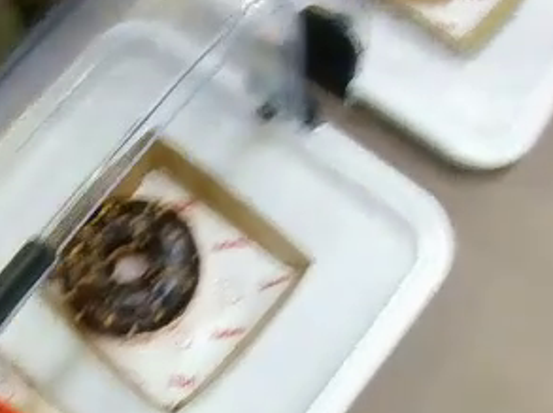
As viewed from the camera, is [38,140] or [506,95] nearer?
[38,140]

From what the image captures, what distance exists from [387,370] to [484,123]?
0.188 metres

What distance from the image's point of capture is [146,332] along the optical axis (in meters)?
0.413

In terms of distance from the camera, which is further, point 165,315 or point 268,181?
point 268,181

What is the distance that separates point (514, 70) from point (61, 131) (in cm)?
35.0

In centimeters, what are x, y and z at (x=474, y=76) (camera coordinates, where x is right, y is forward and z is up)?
(14.8, 49.4, 9.9)

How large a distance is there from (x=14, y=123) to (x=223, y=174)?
0.183 meters

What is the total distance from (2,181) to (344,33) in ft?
0.779

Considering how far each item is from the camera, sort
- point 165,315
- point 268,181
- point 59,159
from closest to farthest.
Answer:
point 59,159 → point 165,315 → point 268,181

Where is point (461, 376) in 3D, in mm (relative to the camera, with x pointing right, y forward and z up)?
(124, 433, -109)

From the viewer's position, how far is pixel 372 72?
482 millimetres

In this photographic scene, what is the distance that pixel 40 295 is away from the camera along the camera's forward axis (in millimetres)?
436

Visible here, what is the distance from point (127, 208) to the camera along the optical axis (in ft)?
1.432

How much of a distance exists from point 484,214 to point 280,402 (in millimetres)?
194

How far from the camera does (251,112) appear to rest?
1.572 feet

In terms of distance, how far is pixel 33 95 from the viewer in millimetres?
311

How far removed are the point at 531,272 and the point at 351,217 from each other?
0.133m

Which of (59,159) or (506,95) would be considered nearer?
(59,159)

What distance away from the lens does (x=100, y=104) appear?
29.9cm

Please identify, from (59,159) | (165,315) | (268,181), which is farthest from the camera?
(268,181)

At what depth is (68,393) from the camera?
41.6 cm

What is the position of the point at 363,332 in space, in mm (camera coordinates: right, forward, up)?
(56, 432, -80)

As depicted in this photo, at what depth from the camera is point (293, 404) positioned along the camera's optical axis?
1.370 feet
